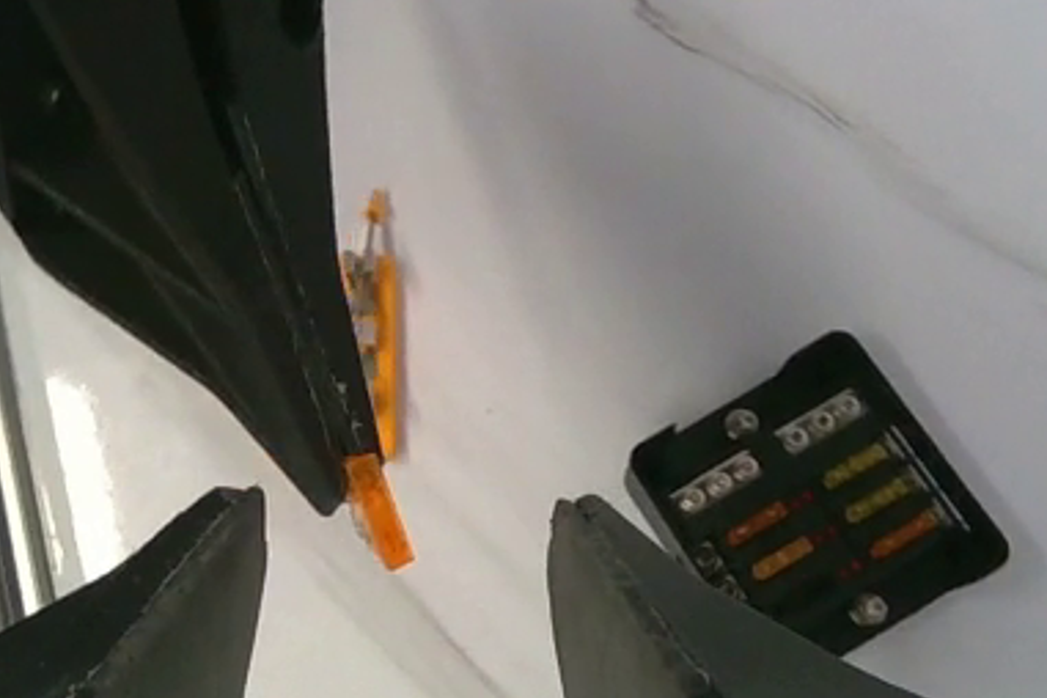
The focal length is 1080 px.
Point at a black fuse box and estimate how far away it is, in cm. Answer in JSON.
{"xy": [812, 501], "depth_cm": 34.1}
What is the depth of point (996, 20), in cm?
41.0
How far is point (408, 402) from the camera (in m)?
0.39
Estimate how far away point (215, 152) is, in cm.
15.9
